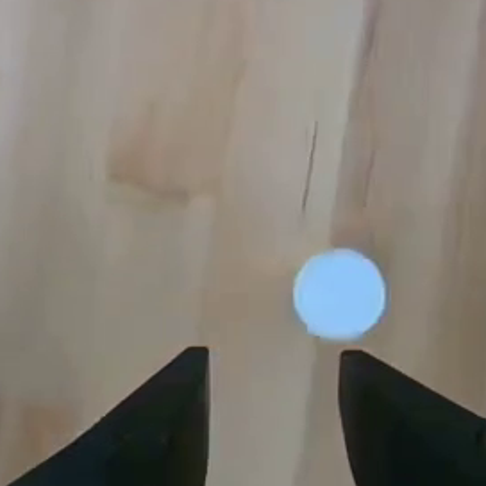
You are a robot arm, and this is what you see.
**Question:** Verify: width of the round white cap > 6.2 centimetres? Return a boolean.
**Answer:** false

